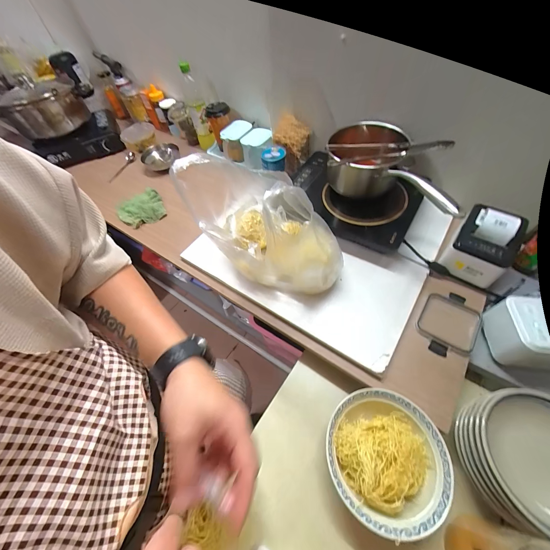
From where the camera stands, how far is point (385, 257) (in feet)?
1.939

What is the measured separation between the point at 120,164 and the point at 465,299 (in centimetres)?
134.2

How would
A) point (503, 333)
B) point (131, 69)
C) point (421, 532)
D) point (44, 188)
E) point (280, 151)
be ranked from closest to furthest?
point (44, 188), point (421, 532), point (503, 333), point (280, 151), point (131, 69)

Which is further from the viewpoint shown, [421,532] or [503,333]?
[503,333]

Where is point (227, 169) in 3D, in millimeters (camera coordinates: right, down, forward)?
(-93, -208, 483)

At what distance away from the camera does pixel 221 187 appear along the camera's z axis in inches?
21.54

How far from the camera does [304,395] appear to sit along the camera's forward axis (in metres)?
0.521

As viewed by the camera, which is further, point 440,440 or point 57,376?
point 440,440

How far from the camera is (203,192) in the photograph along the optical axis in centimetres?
58.0

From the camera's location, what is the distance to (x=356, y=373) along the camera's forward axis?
0.471m

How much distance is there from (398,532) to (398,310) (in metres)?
0.346

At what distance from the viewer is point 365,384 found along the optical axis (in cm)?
46.0

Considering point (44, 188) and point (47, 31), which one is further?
point (47, 31)

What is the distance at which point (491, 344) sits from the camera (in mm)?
464

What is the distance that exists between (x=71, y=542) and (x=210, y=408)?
0.134 m

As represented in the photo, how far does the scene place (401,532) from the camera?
33.8 cm

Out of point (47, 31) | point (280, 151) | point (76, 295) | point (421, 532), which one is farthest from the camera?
point (47, 31)

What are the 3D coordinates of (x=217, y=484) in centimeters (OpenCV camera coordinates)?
(-5.7, 20.8, 24.3)

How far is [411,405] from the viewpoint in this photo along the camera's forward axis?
0.426m

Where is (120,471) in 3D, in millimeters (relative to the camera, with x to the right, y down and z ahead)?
(-150, 191, 238)

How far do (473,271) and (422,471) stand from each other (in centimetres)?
39.4

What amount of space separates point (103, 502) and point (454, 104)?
1034 millimetres

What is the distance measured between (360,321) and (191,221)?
1.790 ft
